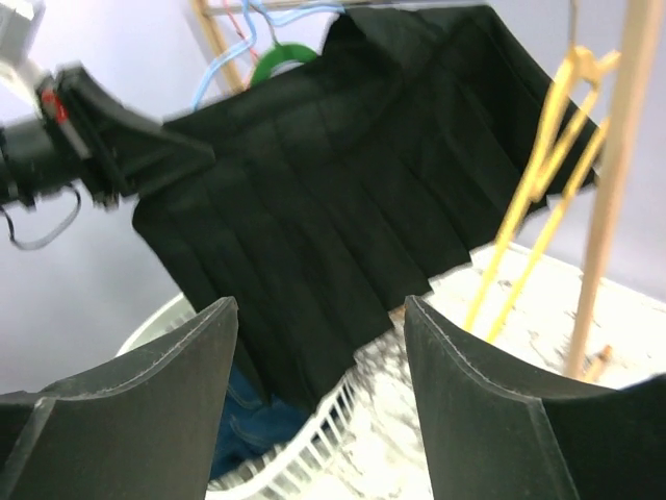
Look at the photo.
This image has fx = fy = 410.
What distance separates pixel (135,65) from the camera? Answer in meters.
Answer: 0.63 m.
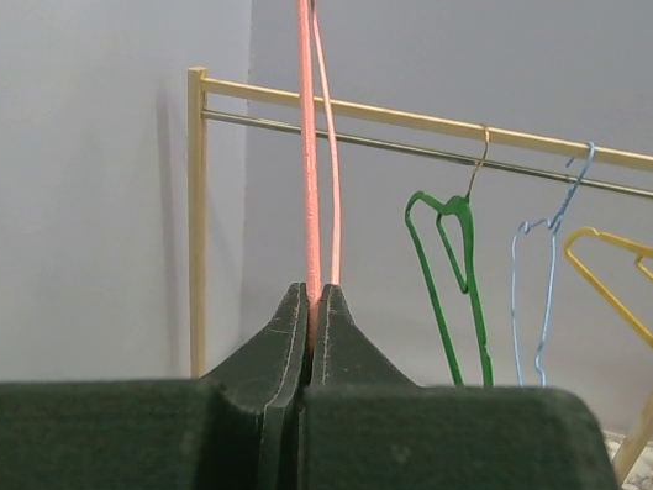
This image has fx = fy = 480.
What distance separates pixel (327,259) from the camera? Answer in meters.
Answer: 0.92 m.
